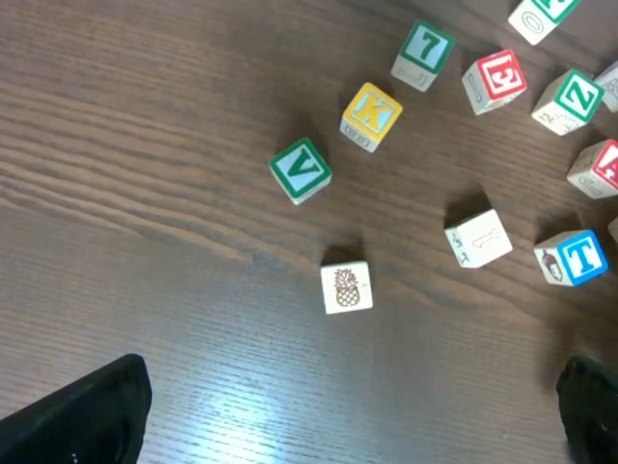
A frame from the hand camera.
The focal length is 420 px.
Measure the width of the yellow-faced cube near x=371, y=114 from the image.
approximately 0.029m
What width must the gripper clear to close on the white picture cube near x=478, y=237?
approximately 0.036m
In the actual world, the white picture cube near x=478, y=237 is how far from the red-faced cube near x=495, y=83?
approximately 0.107m
